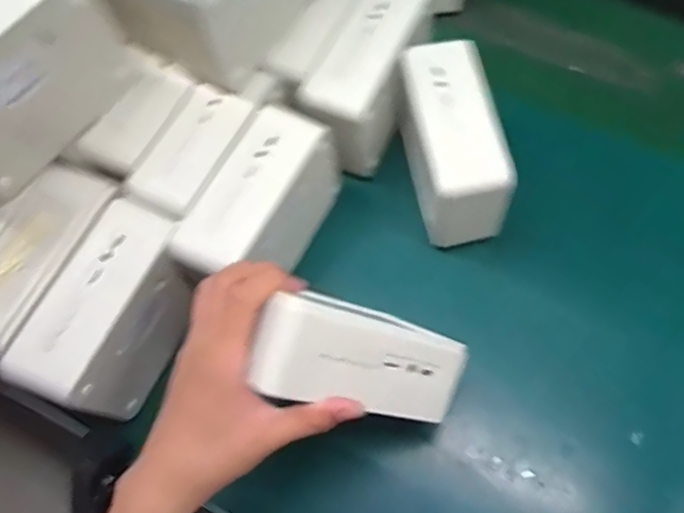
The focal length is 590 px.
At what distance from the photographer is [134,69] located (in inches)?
18.19

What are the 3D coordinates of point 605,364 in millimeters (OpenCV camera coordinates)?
(239, 98, 511)

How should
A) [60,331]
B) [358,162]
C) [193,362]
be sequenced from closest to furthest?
[193,362] → [60,331] → [358,162]

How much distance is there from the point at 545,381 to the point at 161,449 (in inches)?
13.57

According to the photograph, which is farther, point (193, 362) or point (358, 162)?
point (358, 162)

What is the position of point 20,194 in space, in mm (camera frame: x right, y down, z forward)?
(-227, -45, 443)

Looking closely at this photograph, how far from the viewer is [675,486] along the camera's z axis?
0.456 metres

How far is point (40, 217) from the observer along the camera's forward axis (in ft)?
1.432

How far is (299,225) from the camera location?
0.492m

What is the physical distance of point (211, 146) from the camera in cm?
44.5

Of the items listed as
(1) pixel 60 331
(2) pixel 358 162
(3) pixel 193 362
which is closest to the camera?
(3) pixel 193 362

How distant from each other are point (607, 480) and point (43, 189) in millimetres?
506

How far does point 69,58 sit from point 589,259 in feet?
1.463

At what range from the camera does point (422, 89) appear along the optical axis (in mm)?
443

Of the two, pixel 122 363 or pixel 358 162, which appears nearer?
pixel 122 363

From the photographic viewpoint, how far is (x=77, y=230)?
42.9 centimetres

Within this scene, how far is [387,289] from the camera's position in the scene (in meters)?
0.552

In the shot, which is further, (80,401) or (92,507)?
(80,401)

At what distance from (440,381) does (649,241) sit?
0.266 meters

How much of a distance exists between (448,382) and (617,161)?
278 millimetres

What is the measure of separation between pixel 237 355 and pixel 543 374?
319mm

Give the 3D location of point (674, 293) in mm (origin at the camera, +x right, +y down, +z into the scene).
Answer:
(293, 33, 491)

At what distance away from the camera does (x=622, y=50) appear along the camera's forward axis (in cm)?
58.4
